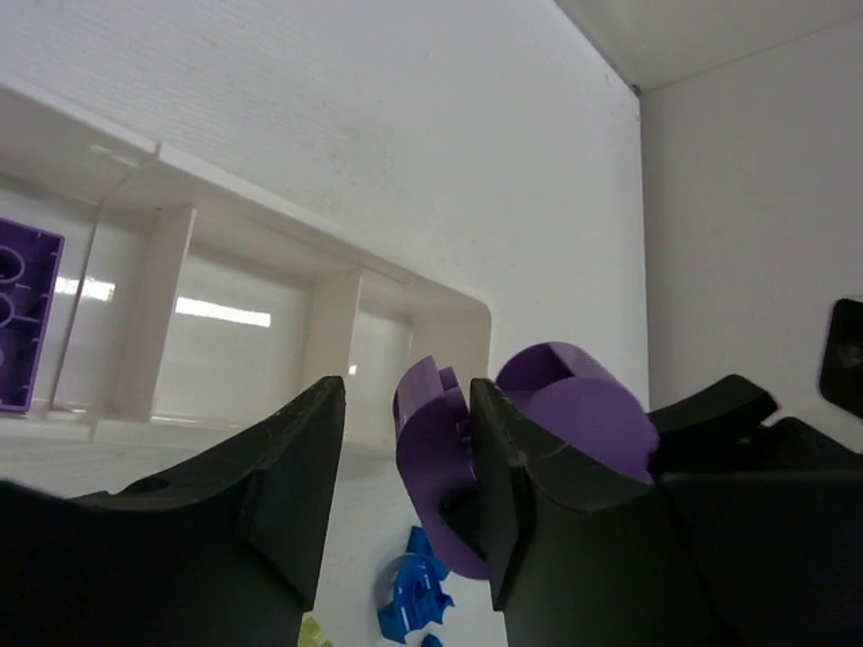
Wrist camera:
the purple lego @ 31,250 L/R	Left.
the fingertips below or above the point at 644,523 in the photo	Above.
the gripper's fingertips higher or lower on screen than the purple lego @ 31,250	Lower.
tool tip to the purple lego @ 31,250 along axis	5 centimeters.
